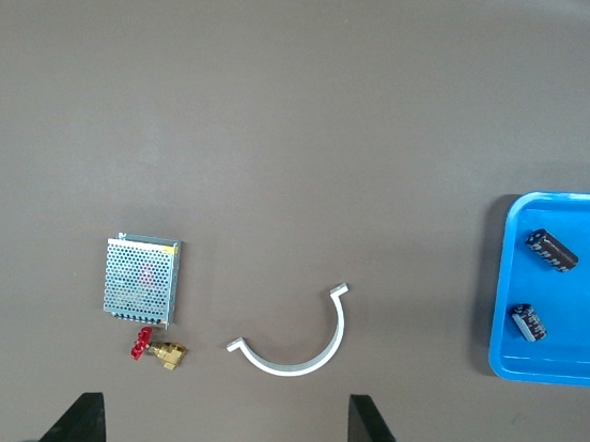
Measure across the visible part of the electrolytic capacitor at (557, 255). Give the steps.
True size ≈ 6.8 cm
Opposite edges: (531, 234), (572, 267)
Size in the image = √((572 − 531)² + (267 − 234)²) = 53 px
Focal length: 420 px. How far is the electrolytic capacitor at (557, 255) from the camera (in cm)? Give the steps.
Depth = focal length × true size / size in the image = 420 × 6.8 / 53 = 53.9 cm
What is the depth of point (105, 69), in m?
0.60
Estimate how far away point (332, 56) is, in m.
0.57
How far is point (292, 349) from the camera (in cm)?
63.2
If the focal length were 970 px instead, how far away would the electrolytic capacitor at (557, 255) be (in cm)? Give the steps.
Depth = focal length × true size / size in the image = 970 × 6.8 / 53 = 124.5 cm
